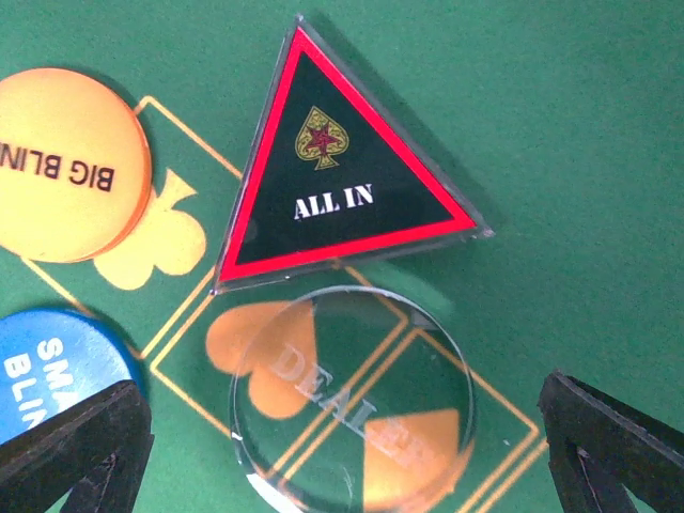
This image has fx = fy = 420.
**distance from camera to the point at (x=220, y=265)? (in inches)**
3.9 inches

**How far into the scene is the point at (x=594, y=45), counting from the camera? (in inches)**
4.0 inches

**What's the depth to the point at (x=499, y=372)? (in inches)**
4.2 inches

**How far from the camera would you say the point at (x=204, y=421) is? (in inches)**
4.4 inches

